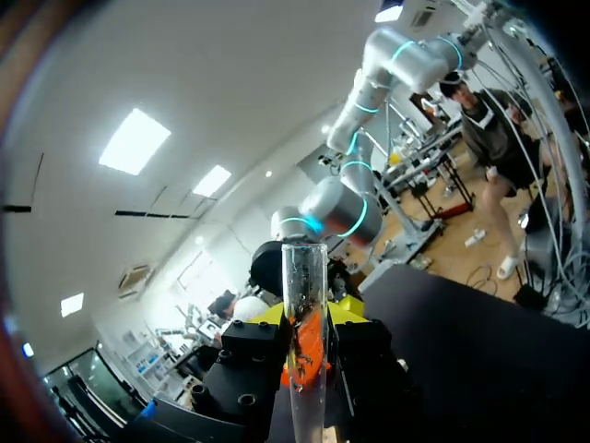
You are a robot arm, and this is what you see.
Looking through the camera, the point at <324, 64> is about 208 centimeters away.
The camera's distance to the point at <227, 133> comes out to 221 centimeters.
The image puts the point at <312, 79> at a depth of 232 centimeters.
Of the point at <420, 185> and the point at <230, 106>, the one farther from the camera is the point at <420, 185>.
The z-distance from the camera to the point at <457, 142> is 347 centimeters.
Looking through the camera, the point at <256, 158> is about 351 centimeters away.
